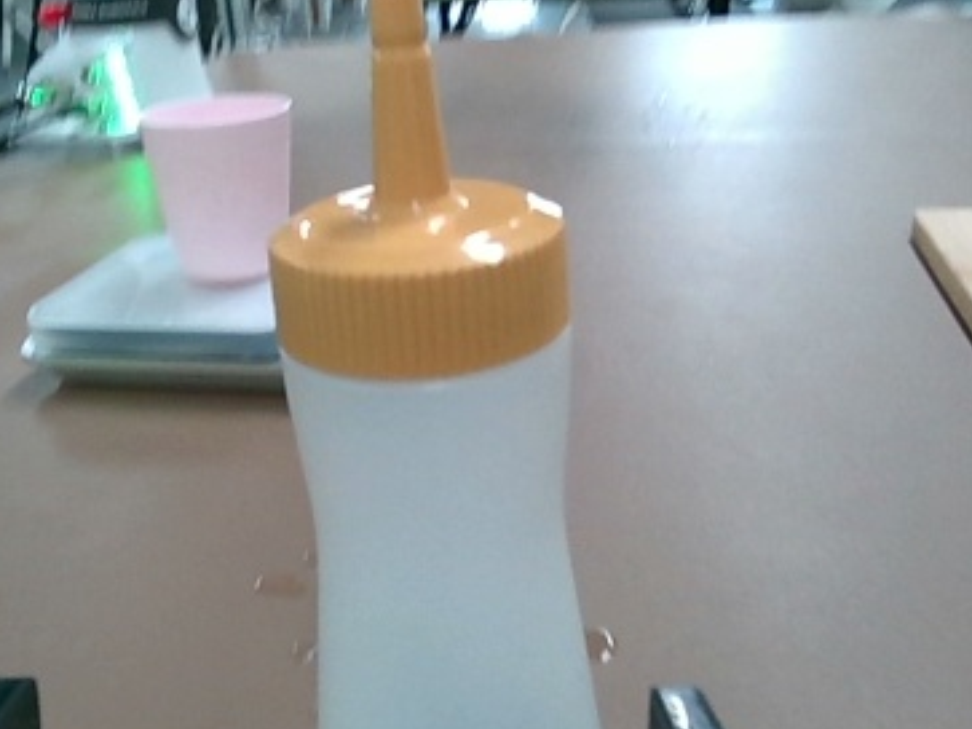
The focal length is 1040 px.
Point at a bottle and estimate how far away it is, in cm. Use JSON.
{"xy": [435, 590], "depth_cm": 18.2}
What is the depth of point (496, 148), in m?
0.921
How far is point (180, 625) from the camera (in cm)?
33.8
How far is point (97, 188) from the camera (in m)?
0.897
